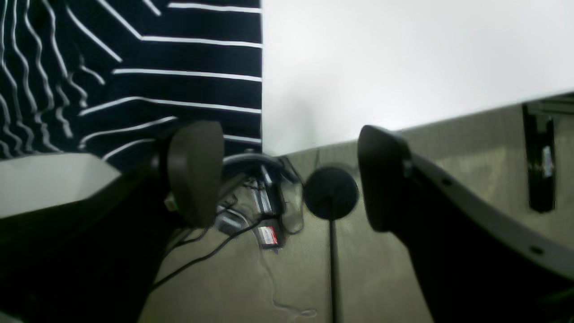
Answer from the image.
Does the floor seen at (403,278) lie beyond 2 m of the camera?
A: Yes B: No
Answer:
B
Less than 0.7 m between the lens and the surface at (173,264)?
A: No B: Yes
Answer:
A
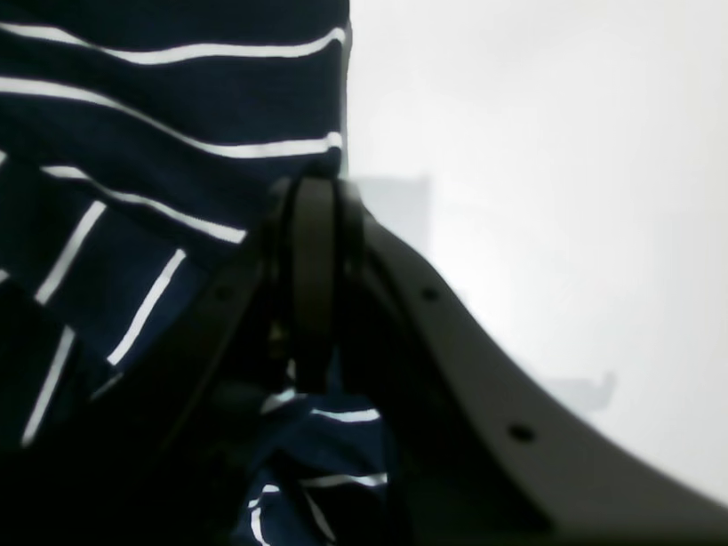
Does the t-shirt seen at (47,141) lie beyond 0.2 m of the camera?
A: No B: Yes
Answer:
A
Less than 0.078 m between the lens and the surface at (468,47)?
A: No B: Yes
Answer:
A
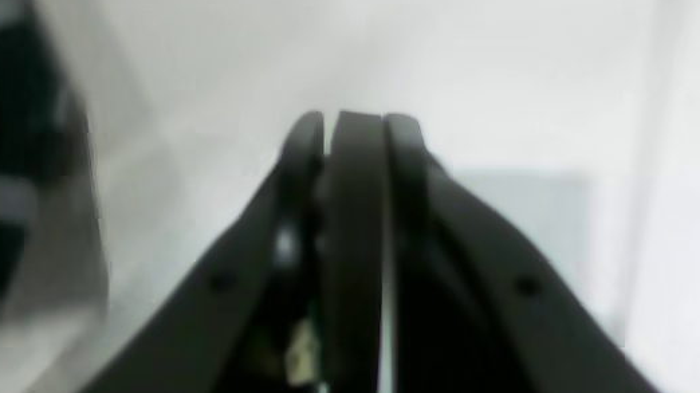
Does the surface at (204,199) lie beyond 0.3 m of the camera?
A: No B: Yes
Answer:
A
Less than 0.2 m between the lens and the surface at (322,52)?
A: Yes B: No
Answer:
A
